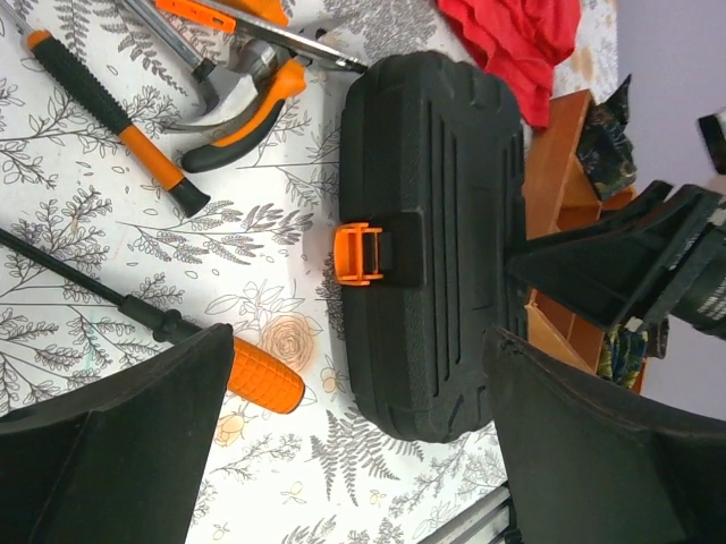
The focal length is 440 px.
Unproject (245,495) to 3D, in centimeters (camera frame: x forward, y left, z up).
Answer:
(25.0, 6.8, -12.4)

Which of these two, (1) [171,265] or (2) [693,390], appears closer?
(1) [171,265]

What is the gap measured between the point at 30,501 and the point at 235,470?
8.01 inches

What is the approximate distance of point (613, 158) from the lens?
43.6cm

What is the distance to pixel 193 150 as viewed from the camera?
0.711 feet

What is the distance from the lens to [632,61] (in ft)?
2.206

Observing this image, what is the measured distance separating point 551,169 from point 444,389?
0.276 metres

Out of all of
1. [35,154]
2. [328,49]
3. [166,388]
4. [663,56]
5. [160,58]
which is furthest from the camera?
[663,56]

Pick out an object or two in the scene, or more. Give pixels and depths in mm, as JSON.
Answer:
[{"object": "orange grip", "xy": [255, 380], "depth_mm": 227}, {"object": "slim black-and-orange screwdriver", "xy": [119, 119], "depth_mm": 195}]

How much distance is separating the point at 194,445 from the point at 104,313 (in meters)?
0.118

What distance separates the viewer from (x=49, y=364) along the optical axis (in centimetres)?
18.7

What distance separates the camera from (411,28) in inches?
13.45

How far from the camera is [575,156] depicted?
0.439 meters

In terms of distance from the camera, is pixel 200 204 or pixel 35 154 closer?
pixel 35 154

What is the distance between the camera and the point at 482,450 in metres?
0.414

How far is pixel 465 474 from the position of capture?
1.298 feet

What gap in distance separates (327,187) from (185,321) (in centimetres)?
12.5

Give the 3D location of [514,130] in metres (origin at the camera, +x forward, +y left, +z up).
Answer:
(0.304, -0.103, 0.102)
